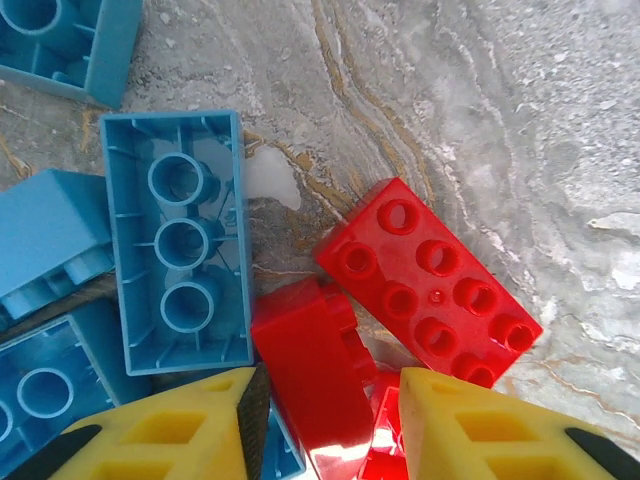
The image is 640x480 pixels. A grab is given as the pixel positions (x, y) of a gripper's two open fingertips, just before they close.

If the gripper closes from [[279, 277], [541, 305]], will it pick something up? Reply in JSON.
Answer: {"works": false, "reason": "blocked"}

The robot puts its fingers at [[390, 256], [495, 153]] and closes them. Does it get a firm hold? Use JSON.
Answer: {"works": false, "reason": "finger_hits_object"}

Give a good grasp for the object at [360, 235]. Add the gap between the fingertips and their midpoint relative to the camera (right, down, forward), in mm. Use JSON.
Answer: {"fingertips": [[352, 152], [520, 364]], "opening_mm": 88, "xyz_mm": [36, 7, 122]}

